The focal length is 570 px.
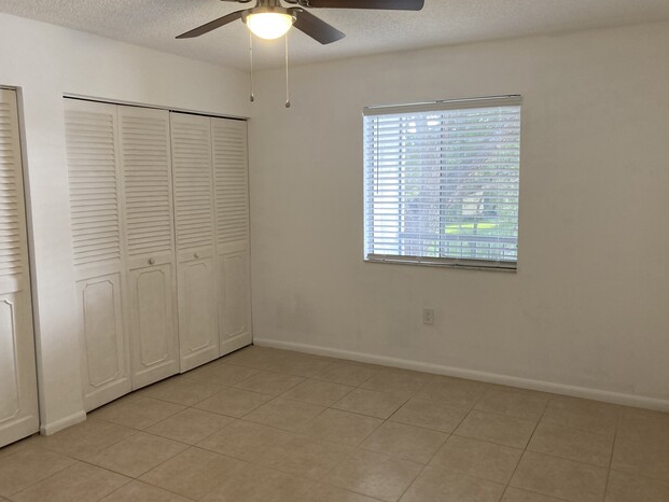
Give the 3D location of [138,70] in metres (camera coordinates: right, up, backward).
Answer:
(-1.23, 1.14, -3.57)

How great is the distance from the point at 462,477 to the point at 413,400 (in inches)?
36.7

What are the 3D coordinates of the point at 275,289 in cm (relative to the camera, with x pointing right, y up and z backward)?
(-48, -31, -464)

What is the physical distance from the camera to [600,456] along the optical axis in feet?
9.32

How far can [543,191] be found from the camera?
3555mm

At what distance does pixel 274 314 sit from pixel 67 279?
1813 mm

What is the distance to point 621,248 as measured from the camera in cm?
338

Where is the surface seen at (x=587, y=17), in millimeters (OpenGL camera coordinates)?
(1376, 1268, -3078)

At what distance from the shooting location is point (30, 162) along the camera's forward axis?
299cm

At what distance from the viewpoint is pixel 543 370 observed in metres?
3.68

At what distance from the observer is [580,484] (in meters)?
2.59

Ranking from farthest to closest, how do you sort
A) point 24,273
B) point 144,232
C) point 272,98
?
point 272,98 → point 144,232 → point 24,273

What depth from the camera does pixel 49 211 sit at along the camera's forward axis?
3093 millimetres

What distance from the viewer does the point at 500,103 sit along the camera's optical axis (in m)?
3.61

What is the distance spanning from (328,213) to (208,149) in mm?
1009

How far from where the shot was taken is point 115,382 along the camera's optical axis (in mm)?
3616

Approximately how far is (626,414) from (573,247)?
3.36 feet

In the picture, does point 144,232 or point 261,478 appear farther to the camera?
point 144,232

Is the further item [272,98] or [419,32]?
[272,98]

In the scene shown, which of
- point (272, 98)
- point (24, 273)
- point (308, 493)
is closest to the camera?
point (308, 493)

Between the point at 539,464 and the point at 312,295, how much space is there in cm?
217

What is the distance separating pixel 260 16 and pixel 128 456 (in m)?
2.23
